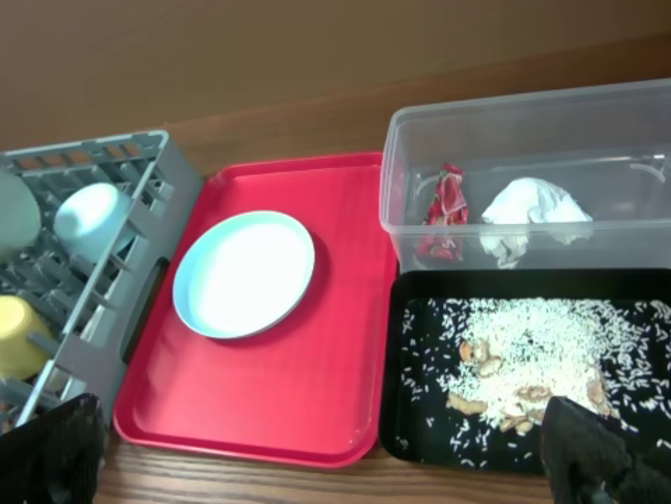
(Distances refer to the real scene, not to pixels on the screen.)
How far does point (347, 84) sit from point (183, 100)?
29.7 centimetres

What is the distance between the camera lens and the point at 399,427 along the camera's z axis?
41.7 centimetres

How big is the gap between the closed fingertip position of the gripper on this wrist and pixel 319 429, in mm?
366

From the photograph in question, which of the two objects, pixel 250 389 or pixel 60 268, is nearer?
pixel 250 389

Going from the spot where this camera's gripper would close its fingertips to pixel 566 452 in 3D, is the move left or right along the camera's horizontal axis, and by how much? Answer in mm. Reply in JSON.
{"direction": "right", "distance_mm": 47}

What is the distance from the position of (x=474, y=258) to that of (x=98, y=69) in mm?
708

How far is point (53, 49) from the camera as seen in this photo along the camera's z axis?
29.29 inches

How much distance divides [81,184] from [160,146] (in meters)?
0.189

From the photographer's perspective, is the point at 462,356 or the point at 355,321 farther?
the point at 355,321

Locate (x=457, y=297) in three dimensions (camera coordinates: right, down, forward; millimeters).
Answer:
(128, 48, 481)

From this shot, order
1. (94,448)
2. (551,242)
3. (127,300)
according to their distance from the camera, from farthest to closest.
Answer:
(127,300) > (551,242) > (94,448)

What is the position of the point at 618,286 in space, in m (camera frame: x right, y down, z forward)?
(0.268, 0.032, 0.435)

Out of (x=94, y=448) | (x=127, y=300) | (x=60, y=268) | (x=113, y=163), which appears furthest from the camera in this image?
(x=113, y=163)

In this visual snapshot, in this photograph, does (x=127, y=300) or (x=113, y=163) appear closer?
(x=127, y=300)

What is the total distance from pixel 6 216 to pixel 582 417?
1.948ft

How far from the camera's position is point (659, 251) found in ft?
1.330

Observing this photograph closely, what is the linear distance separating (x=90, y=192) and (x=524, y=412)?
57.5 centimetres

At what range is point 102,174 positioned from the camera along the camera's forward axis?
70.9 centimetres

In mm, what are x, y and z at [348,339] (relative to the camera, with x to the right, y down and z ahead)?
(14, 93, 484)

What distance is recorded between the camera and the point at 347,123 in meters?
0.706

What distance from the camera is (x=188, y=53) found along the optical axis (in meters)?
0.733

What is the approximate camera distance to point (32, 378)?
0.504 metres

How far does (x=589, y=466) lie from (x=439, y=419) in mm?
356

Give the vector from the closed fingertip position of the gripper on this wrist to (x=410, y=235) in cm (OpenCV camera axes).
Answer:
(7.4, -5.0, 34.5)

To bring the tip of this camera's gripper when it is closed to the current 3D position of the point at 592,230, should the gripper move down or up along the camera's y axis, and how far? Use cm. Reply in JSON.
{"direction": "up", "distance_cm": 5.3}

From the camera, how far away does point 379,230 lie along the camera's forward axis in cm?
56.3

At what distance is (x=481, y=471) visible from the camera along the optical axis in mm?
383
